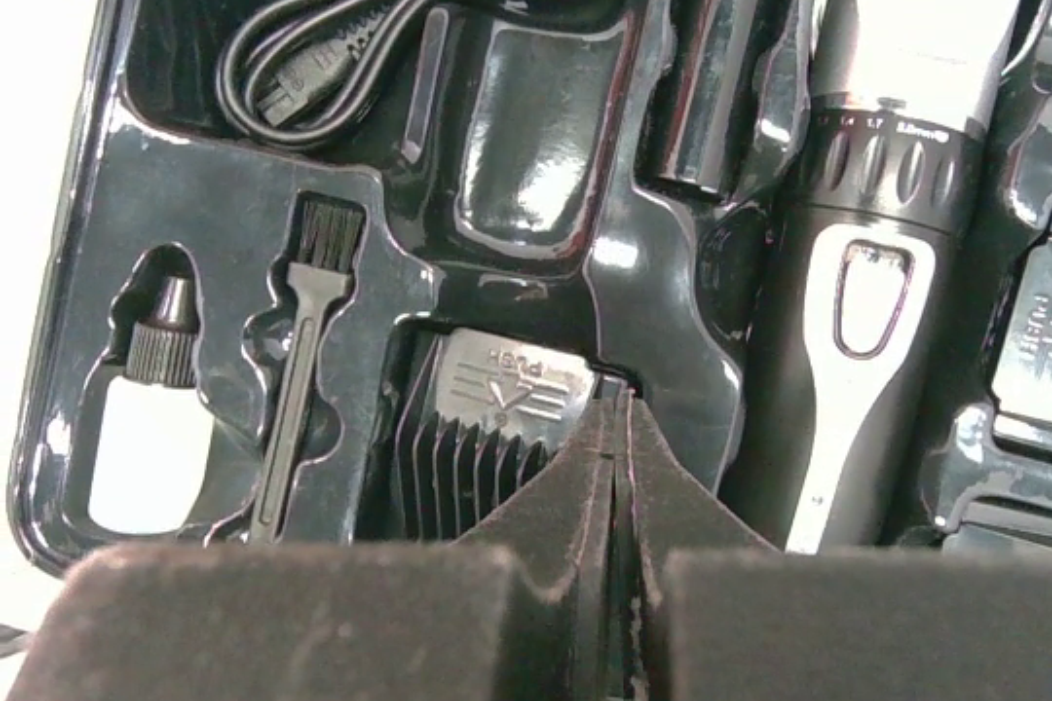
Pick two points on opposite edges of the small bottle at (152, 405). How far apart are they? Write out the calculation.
Actual span ~ 2.3 cm
Edge pixels: (106, 397), (211, 416)
Apparent span = sqrt((211 - 106)**2 + (416 - 397)**2) = 107 px
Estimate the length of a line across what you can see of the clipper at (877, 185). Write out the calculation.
Actual span ~ 3.5 cm
Edge pixels: (798, 164), (971, 210)
Apparent span = sqrt((971 - 798)**2 + (210 - 164)**2) = 179 px
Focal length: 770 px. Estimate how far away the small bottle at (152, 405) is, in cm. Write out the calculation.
Depth = focal length * actual span / apparent span = 770 * 2.3 / 107 = 16.6 cm
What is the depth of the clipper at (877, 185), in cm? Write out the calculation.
Depth = focal length * actual span / apparent span = 770 * 3.5 / 179 = 15.1 cm
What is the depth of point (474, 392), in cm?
15.7
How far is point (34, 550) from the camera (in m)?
0.156
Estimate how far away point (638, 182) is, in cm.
15.2
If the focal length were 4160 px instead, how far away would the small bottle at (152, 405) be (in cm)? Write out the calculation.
Depth = focal length * actual span / apparent span = 4160 * 2.3 / 107 = 89.4 cm
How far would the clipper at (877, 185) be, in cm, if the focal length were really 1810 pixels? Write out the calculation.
Depth = focal length * actual span / apparent span = 1810 * 3.5 / 179 = 35.4 cm
